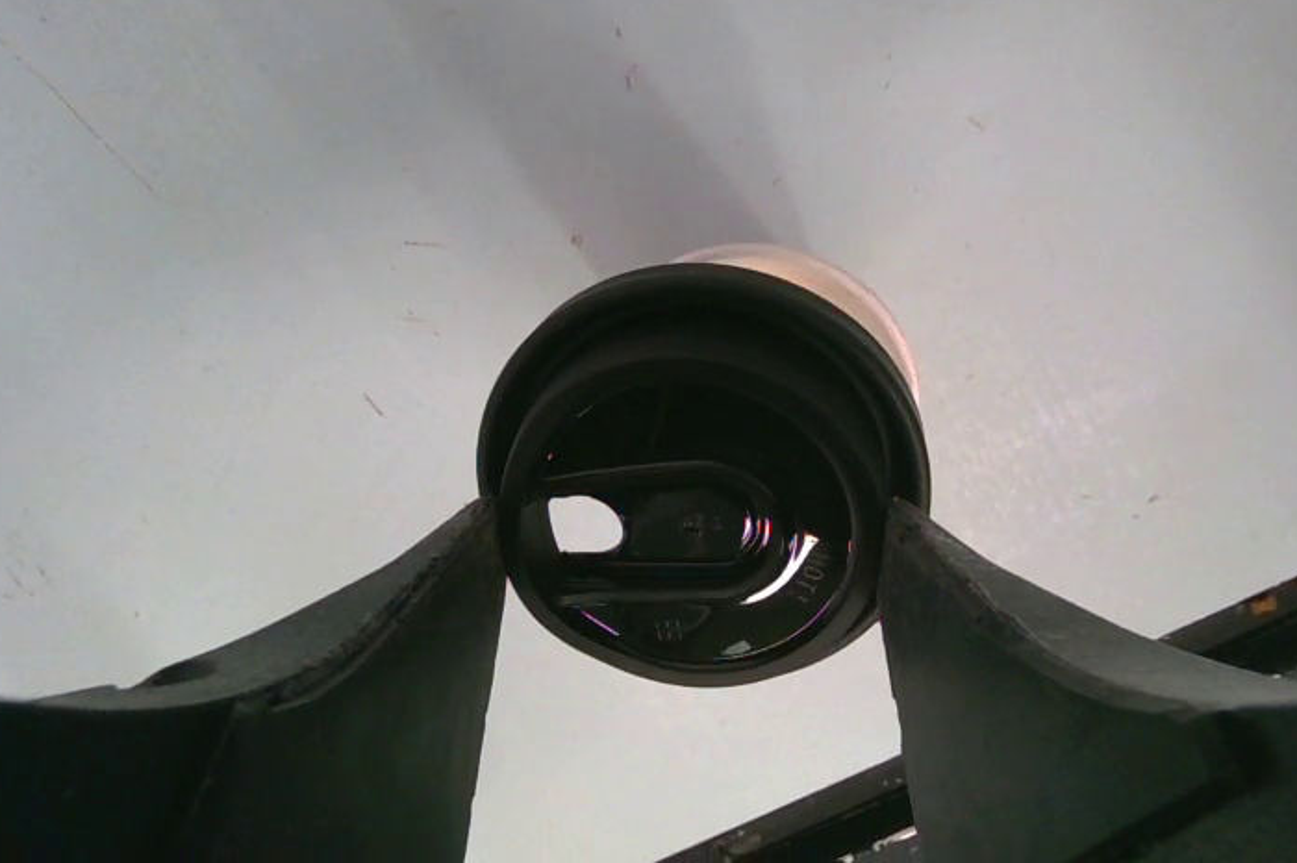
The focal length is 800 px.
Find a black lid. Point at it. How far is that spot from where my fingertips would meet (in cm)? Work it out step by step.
Where the fingertips would meet: at (694, 516), depth ≈ 14.9 cm
Black lid: at (701, 404), depth ≈ 13.6 cm
Ahead = object depth - fingertip depth = 13.6 - 14.9 = -1.3 cm
Right of the fingertips ≈ 0.1 cm
Down from the fingertips ≈ -2.1 cm
Total distance = √(ahead² + right² + down²) = √((-1.3)² + 0.1² + (-2.1)²) = 2.5 cm
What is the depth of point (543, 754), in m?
0.350
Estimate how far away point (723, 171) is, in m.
0.280
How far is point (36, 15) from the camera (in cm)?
28.5
